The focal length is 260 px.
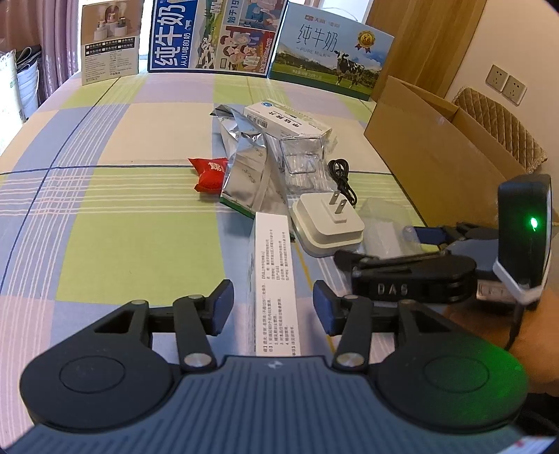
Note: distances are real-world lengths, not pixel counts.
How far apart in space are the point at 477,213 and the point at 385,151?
20.2cm

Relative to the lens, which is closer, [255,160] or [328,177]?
[255,160]

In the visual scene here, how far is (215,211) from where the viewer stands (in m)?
0.250

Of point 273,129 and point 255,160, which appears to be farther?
point 273,129

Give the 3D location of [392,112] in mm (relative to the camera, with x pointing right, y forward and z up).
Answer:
(193, 366, 177)

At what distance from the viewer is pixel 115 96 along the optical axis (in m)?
0.367

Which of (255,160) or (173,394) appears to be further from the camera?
(255,160)

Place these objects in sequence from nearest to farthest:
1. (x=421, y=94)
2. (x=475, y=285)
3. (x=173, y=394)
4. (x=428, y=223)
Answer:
1. (x=173, y=394)
2. (x=475, y=285)
3. (x=428, y=223)
4. (x=421, y=94)

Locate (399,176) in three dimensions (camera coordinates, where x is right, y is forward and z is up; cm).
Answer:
(19.3, 36.4, 6.9)

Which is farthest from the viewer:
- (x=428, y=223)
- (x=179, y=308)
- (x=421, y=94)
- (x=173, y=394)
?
(x=421, y=94)

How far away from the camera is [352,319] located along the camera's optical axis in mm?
83

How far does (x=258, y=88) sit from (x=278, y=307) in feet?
1.562

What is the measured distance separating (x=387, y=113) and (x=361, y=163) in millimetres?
105

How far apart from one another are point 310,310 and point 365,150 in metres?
0.315

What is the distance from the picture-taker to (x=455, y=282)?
0.435 ft

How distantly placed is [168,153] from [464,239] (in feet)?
1.088

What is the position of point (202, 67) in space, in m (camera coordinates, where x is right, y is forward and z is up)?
(-0.159, 0.490, 0.341)

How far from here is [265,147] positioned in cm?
24.9

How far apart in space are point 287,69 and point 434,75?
0.642 meters

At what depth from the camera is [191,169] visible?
0.283 metres

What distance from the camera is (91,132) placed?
28.9 cm

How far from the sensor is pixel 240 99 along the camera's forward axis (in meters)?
0.437

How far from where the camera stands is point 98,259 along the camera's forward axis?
18.3 cm
